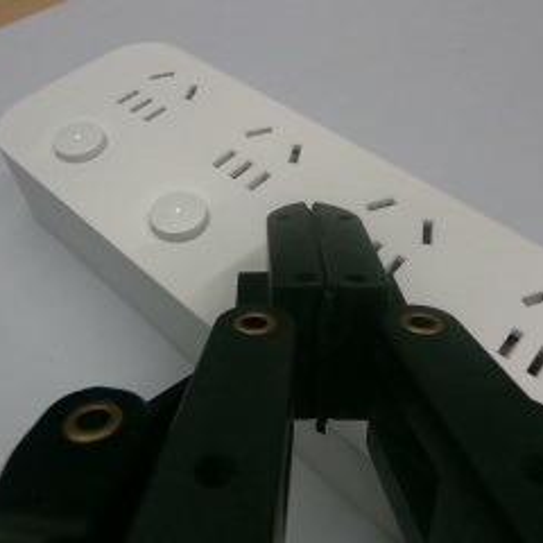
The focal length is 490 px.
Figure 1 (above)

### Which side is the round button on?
Left.

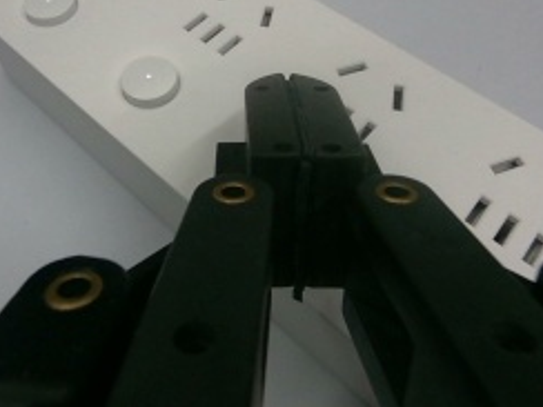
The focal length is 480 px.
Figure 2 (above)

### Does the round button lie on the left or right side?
Left.

